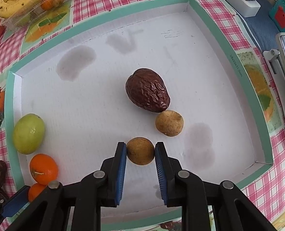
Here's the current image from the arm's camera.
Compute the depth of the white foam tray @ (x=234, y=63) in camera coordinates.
12.8 cm
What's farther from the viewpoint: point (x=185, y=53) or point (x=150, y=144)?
point (x=185, y=53)
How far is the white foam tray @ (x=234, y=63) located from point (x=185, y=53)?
5.8 cm
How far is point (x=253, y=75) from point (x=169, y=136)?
14.0 cm
